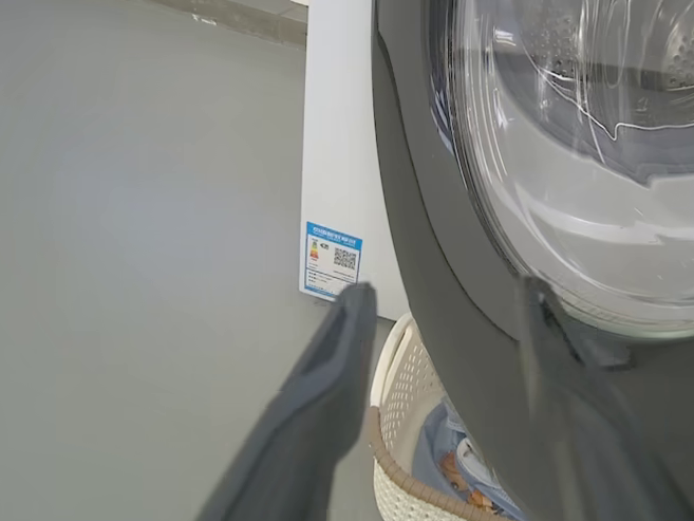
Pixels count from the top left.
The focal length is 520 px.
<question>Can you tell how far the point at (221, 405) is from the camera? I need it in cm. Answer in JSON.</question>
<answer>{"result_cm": 57.5}</answer>
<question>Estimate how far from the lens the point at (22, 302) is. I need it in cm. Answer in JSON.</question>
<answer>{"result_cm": 65.3}</answer>
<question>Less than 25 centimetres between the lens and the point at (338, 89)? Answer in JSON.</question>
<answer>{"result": false}</answer>
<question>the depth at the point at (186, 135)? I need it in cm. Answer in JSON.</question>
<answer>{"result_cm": 90.7}</answer>
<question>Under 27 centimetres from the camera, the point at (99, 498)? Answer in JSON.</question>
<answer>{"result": false}</answer>
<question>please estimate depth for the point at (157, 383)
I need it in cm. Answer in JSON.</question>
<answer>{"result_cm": 59.1}</answer>
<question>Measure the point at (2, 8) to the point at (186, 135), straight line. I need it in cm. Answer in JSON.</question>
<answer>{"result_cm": 62.9}</answer>
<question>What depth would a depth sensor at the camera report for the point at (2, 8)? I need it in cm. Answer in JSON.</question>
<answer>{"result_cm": 118.6}</answer>
